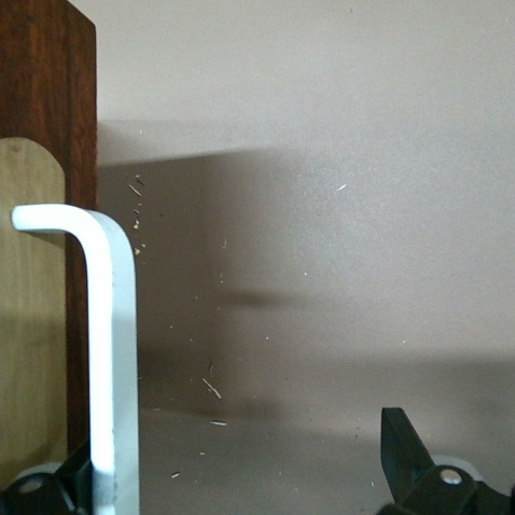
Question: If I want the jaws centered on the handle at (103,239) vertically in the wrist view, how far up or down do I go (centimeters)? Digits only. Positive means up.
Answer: +7.3

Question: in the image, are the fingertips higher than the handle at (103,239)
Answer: no

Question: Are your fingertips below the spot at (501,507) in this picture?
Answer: no

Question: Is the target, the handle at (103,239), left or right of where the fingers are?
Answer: left

